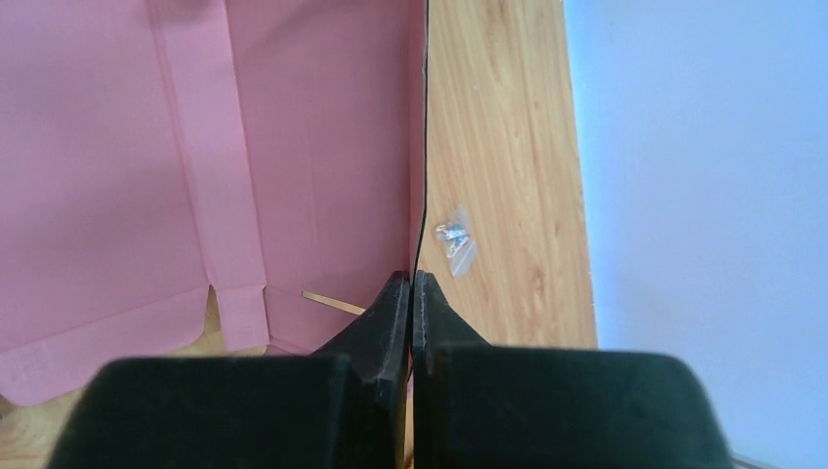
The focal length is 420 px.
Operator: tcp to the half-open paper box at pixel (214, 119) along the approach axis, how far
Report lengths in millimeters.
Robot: approx. 67 millimeters
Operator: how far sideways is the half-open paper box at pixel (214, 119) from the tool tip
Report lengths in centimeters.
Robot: 7.7 centimeters to the left
